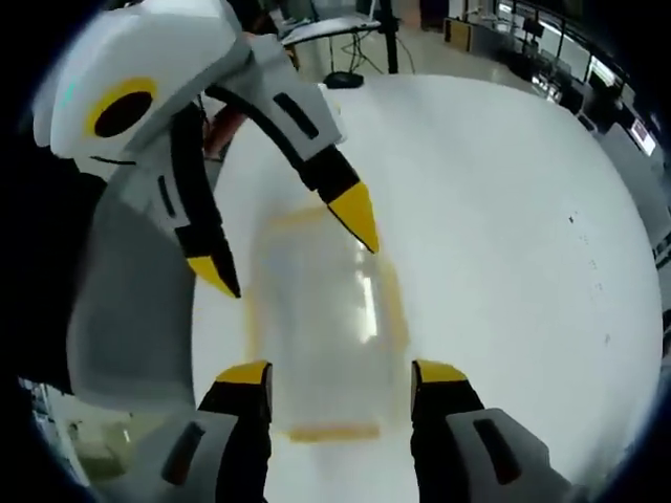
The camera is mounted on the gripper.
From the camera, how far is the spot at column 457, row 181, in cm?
approx. 26.1 cm
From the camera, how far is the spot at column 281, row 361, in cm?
approx. 21.0 cm
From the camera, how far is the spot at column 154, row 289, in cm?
approx. 22.5 cm
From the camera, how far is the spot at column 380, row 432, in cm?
approx. 16.7 cm
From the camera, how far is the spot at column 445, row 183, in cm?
approx. 26.2 cm
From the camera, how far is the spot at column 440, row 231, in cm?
approx. 23.8 cm
